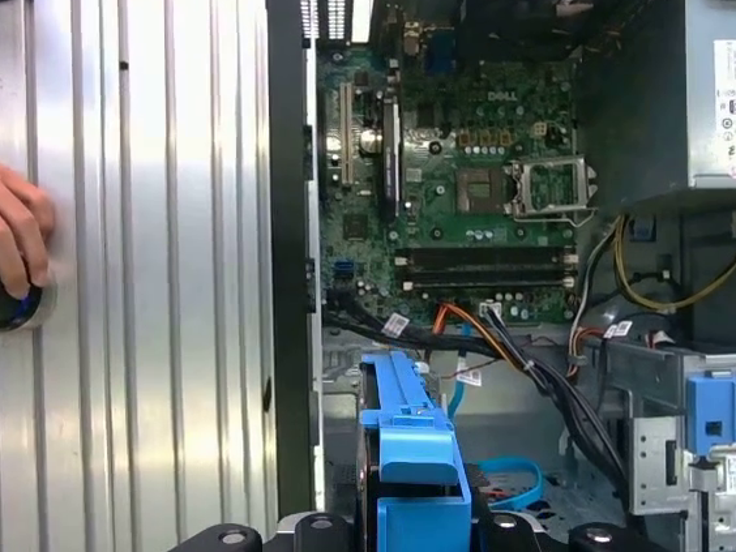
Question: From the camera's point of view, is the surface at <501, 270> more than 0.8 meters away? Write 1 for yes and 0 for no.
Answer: 0

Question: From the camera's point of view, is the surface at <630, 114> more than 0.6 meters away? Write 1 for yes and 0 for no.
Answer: 0

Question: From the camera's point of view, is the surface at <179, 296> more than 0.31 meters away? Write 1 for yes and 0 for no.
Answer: 1

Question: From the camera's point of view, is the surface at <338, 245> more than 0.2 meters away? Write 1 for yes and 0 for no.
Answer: 1

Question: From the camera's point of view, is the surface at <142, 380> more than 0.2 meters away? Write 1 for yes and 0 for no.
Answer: 1

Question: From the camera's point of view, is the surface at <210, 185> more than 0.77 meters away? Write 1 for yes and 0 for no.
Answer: 0

